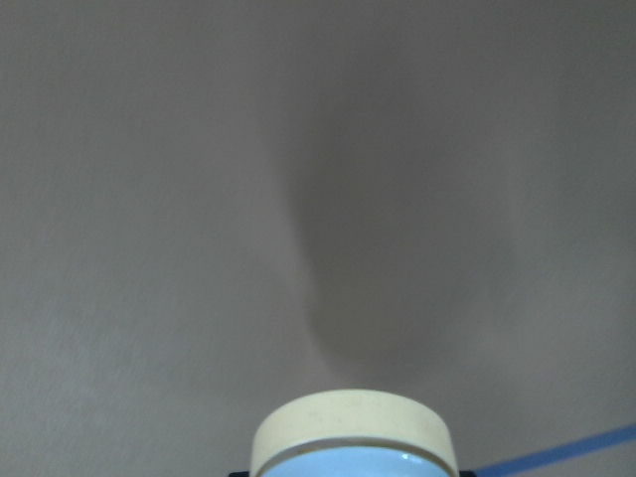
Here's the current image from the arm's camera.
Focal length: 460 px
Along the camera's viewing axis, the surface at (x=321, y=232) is 18 cm out.
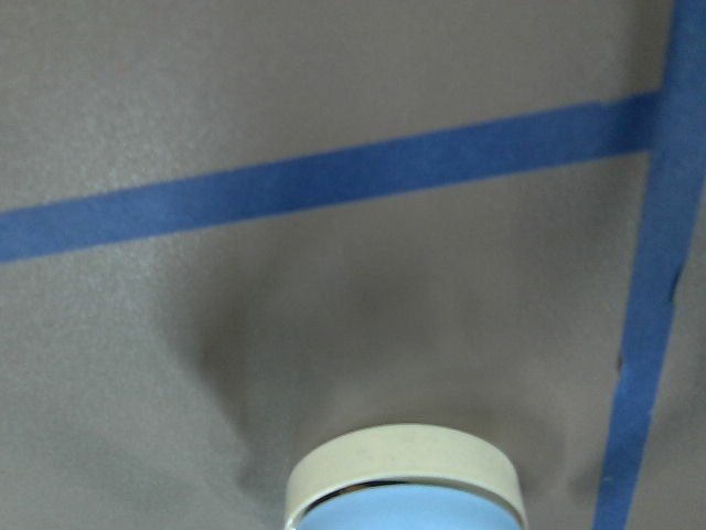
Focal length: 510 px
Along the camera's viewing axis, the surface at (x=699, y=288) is 12 cm out.
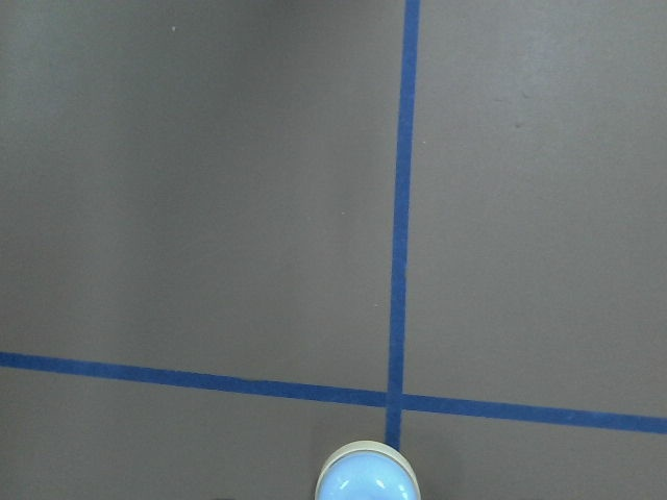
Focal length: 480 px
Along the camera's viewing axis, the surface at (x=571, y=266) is 31 cm out.
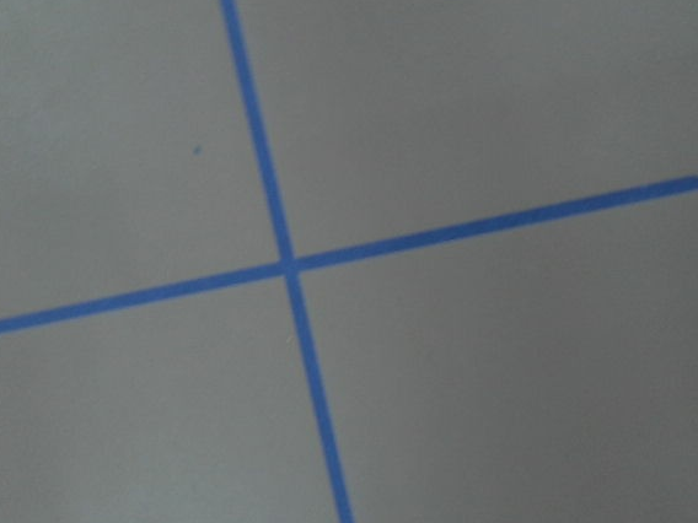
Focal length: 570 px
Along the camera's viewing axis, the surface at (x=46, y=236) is 40 cm out.
